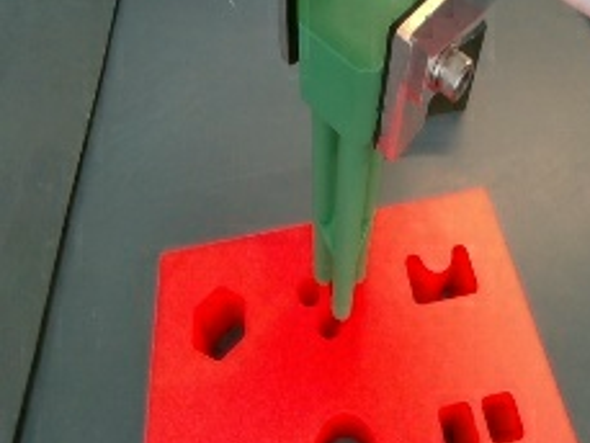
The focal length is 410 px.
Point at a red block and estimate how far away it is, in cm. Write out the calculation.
Pixel: (441, 372)
Endpoints: (155, 341), (539, 341)
Size in pixels = 539 − 155 = 384 px
Real size ≈ 22.7 cm
Depth = focal length × real size ÷ size in pixels = 410 × 22.7 ÷ 384 = 24.2 cm
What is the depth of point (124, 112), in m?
0.401
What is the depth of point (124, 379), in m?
0.281
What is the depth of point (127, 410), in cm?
27.1
